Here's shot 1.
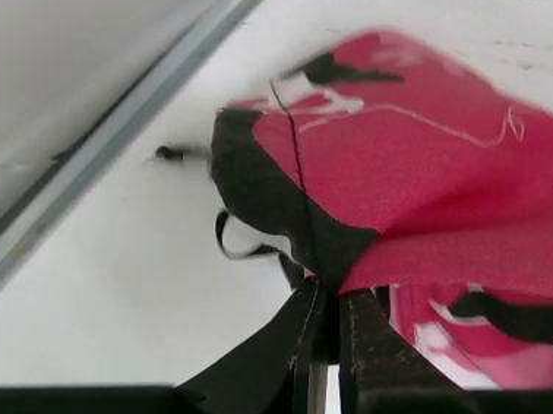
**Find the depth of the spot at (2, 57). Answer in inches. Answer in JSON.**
{"result_in": 10.7}

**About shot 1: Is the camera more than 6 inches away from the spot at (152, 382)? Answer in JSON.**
{"result": true}

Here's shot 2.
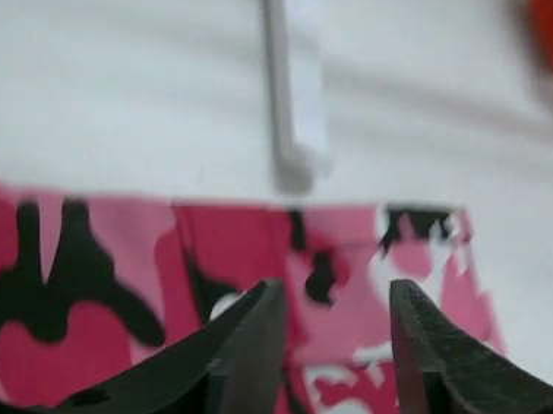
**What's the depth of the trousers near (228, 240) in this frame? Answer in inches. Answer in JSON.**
{"result_in": 13.0}

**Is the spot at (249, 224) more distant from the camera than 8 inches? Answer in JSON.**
{"result": true}

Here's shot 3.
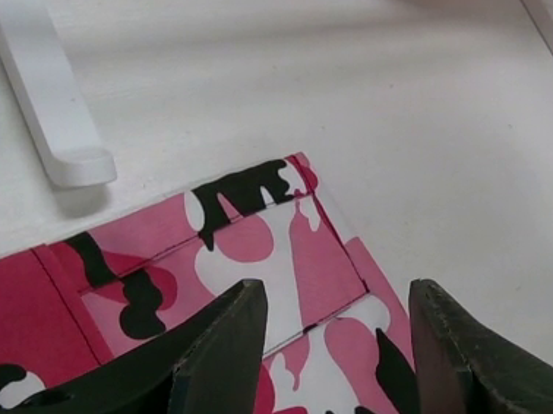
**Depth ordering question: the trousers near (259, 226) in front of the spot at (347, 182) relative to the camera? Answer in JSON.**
{"result": true}

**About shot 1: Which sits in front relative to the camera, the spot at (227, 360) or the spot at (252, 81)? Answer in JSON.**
{"result": "spot at (227, 360)"}

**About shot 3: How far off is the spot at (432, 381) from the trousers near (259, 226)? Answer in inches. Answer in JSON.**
{"result_in": 9.2}

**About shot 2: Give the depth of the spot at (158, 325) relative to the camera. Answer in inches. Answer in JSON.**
{"result_in": 11.9}

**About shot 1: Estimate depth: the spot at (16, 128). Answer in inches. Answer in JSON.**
{"result_in": 12.7}

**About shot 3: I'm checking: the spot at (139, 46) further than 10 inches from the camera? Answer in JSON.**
{"result": true}

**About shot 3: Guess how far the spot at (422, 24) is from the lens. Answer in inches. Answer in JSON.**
{"result_in": 20.7}

